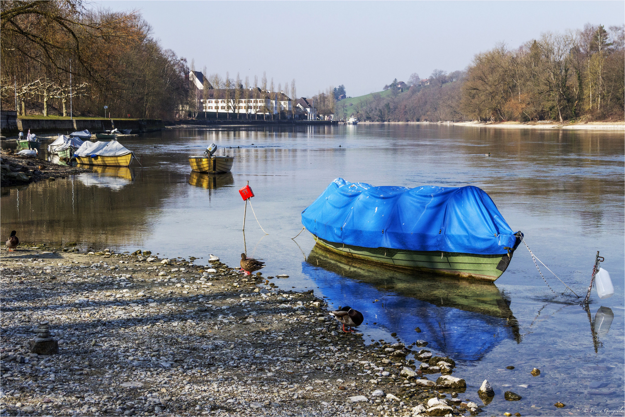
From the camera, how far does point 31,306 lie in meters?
10.3

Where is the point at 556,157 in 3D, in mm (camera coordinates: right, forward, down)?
(22257, 49781, -4631)

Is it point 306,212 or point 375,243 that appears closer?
point 375,243

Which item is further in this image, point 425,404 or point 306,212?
point 306,212

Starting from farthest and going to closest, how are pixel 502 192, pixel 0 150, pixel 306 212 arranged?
pixel 0 150 > pixel 502 192 > pixel 306 212

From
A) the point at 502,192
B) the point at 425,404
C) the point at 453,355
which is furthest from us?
the point at 502,192

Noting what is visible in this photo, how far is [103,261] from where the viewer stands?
47.8 feet

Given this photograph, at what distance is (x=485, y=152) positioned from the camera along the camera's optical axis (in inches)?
2267

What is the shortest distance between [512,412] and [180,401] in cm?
446

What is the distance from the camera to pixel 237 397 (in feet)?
24.0

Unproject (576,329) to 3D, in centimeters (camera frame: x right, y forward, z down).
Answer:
(516, 1067, 237)

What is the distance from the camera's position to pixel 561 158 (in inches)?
1907

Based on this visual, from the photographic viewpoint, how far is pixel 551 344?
32.5ft

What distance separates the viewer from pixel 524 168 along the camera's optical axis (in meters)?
40.8

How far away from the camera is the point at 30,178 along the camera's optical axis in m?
32.9

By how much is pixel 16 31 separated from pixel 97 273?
1073 cm

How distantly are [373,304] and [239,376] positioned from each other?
4.78 meters

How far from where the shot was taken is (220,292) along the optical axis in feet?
40.1

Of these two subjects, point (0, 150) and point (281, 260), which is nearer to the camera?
point (281, 260)

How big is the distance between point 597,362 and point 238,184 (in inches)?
1040

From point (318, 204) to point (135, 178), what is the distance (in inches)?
855

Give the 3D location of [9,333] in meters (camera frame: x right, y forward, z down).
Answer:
(-4.86, 8.74, 2.00)

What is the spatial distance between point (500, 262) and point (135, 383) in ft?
29.9
